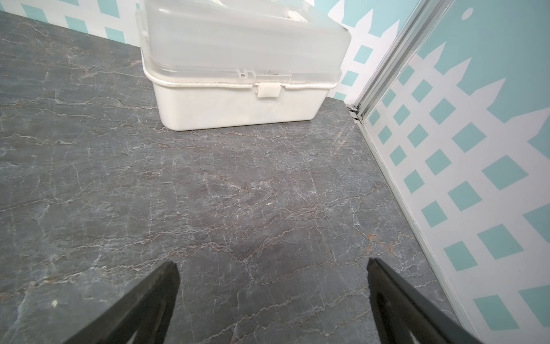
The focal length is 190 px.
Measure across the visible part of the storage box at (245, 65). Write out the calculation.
Actual span ≈ 25.1 cm
Endpoints: (143, 65), (340, 65)
Apparent span = 340 − 143 = 197 px
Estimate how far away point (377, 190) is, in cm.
29.3
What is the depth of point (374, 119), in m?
0.458
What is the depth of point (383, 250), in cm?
22.8
